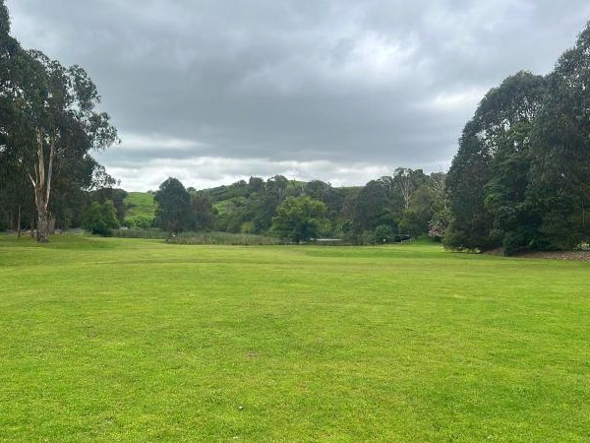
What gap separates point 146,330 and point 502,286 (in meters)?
12.0

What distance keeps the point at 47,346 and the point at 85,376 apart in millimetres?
1842

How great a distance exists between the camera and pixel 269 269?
2153 cm

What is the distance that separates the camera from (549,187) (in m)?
36.2

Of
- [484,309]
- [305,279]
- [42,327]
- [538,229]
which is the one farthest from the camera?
[538,229]

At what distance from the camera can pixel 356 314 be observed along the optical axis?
1070 cm

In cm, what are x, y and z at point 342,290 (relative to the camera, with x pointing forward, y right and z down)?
(1445, 143, 209)

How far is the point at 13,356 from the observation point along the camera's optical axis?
7003 millimetres

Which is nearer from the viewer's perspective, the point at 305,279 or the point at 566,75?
the point at 305,279

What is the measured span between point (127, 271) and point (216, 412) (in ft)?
50.5

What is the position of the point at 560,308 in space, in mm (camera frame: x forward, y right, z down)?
(11775, 6451, 2120)

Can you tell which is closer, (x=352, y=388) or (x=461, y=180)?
(x=352, y=388)

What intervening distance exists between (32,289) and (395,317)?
33.6ft

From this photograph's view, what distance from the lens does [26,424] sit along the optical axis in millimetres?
4916

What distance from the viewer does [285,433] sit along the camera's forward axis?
4.87 meters

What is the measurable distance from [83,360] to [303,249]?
39.4 m

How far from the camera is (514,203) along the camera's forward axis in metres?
39.3

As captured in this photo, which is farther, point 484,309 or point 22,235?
point 22,235

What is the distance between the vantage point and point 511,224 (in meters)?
39.6

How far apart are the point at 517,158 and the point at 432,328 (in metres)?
34.0

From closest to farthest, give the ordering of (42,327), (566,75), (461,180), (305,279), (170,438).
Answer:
1. (170,438)
2. (42,327)
3. (305,279)
4. (566,75)
5. (461,180)

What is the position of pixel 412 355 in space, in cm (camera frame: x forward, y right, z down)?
(751, 183, 209)

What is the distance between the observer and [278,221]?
7722 centimetres
